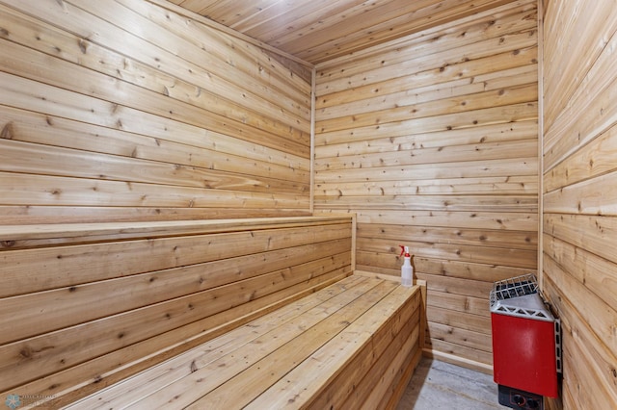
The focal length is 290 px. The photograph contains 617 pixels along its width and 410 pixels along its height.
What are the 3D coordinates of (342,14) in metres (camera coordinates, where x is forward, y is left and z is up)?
(2.10, -0.25, 1.38)

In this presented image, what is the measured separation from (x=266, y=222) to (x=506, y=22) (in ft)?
7.38

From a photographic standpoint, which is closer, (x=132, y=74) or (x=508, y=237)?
(x=132, y=74)

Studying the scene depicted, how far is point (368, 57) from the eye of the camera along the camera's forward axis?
8.80ft

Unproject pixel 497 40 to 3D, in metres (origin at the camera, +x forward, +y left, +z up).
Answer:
(2.14, -1.40, 1.21)

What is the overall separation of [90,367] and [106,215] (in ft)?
2.46

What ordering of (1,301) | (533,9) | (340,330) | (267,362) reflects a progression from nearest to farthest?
(1,301) → (267,362) → (340,330) → (533,9)

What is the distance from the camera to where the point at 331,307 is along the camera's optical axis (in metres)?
1.89

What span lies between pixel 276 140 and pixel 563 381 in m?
2.38

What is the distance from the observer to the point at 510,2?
205 centimetres

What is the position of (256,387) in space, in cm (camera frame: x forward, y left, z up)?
(106, 19, -67)

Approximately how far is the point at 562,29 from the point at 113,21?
2.28 m

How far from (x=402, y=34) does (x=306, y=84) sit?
987 millimetres

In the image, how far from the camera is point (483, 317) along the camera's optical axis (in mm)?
2172

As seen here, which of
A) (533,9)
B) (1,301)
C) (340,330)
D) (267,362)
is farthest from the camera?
(533,9)

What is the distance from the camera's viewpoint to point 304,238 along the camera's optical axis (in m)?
2.13

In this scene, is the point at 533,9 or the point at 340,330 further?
the point at 533,9

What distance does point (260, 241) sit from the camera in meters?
1.77

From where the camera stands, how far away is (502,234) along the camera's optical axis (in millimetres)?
2121

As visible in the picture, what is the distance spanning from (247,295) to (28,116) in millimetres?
1335

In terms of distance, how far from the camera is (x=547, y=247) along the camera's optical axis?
177 cm

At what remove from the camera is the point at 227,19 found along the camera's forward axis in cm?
206

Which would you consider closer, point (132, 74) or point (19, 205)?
point (19, 205)
